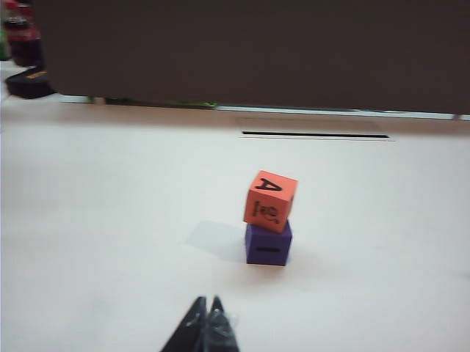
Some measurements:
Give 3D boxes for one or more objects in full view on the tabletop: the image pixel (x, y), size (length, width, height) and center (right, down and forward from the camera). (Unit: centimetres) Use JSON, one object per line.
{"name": "purple cube", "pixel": [264, 246], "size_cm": [5.5, 1.8, 5.0], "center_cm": [3.9, 9.0, 41.6]}

